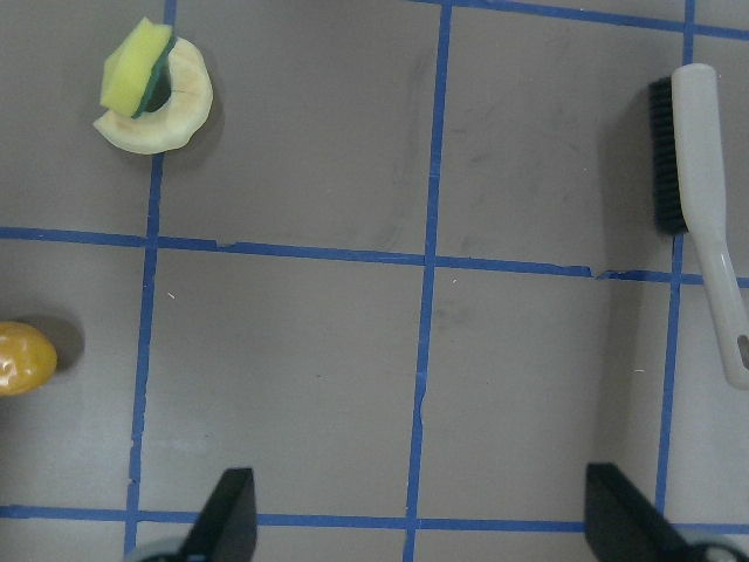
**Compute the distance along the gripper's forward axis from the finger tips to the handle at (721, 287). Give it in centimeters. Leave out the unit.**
29.0

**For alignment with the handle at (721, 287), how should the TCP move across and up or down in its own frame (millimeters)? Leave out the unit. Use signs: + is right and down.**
273, -26

